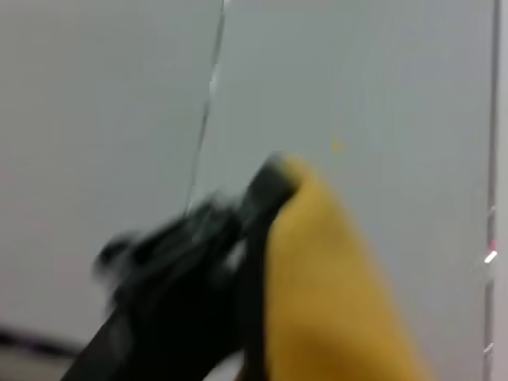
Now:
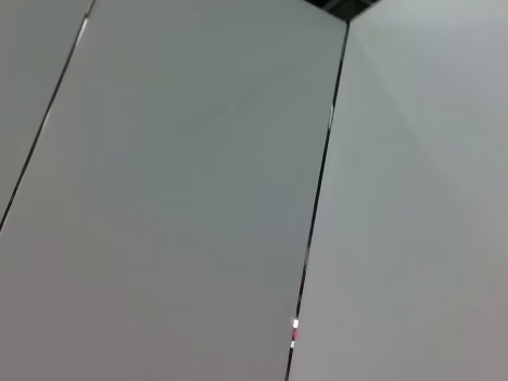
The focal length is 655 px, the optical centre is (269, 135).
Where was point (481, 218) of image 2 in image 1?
out of view
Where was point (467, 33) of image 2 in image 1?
out of view
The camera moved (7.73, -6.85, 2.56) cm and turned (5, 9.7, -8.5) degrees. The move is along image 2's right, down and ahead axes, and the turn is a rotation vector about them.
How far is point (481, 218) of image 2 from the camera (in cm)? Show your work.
Same point in image 1: out of view, so can't triangulate
Estimated depth ~ 67.7 cm
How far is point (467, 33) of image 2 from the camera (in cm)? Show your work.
Same point in image 1: out of view, so can't triangulate
Estimated depth ~ 81.9 cm
